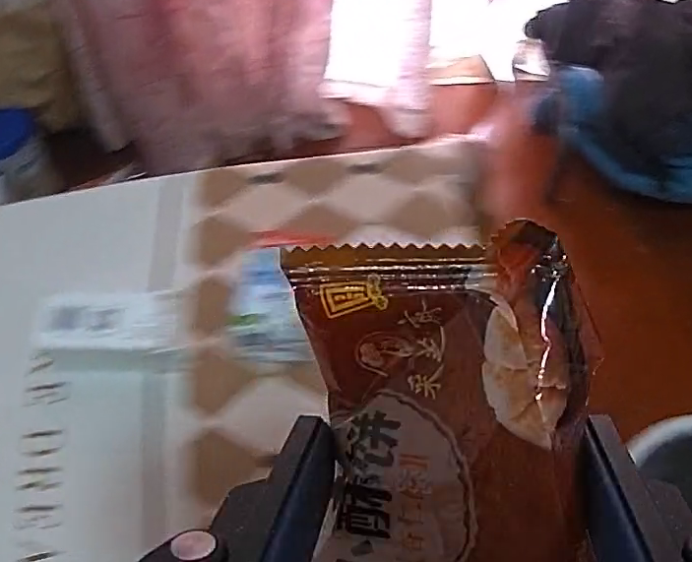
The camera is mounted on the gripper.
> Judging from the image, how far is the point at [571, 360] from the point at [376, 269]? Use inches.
Around 1.5 inches.
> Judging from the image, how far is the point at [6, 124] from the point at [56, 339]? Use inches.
Around 30.4 inches.
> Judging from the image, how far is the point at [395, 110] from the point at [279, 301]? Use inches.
Around 31.7 inches.
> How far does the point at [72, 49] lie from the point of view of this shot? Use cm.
Depth: 92.8 centimeters.
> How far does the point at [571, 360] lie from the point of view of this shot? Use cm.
Around 10.1 centimeters.
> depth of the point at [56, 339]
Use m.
Depth: 0.364 meters.
